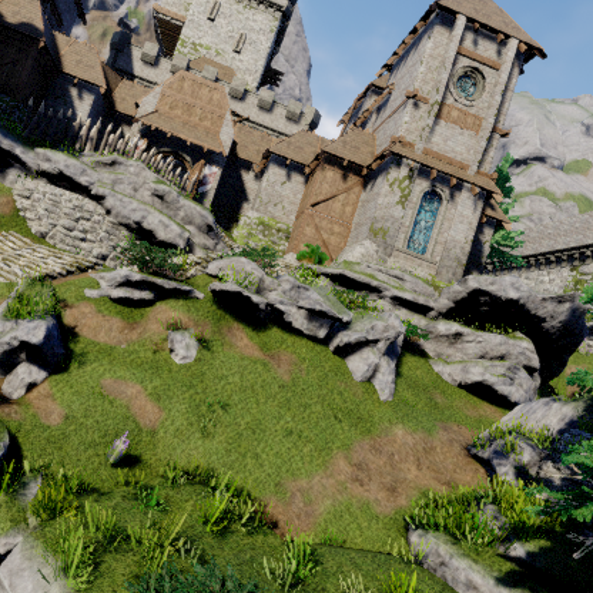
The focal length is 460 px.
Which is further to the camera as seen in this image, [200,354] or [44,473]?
[200,354]

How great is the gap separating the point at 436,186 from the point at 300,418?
18.2 metres

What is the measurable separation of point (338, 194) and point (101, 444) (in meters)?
22.0

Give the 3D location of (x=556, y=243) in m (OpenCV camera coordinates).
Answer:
(18.88, -3.91, 36.23)

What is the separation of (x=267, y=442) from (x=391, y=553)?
155 inches

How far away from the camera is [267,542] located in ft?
31.3

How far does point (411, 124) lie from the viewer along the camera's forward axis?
27004 millimetres

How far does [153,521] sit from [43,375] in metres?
5.38

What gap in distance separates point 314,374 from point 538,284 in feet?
92.2

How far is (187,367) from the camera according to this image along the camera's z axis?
13.4m

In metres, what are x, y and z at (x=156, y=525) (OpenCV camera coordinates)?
(-2.77, 4.49, 8.61)

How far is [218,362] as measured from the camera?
14.1m

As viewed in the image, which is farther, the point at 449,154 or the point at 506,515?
the point at 449,154

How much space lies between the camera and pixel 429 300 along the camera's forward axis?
2357cm

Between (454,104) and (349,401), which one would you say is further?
(454,104)

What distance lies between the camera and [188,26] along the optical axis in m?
49.9

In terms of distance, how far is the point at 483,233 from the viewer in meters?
31.1

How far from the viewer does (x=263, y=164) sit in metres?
32.0

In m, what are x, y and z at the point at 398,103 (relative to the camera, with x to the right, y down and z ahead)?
(6.03, -11.77, 28.93)

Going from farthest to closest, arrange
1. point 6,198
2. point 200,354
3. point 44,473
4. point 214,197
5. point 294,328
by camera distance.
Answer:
point 214,197 → point 6,198 → point 294,328 → point 200,354 → point 44,473

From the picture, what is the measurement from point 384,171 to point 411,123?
3.09 meters

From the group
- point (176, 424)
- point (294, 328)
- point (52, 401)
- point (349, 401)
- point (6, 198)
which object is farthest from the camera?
point (6, 198)

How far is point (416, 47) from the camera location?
29207mm
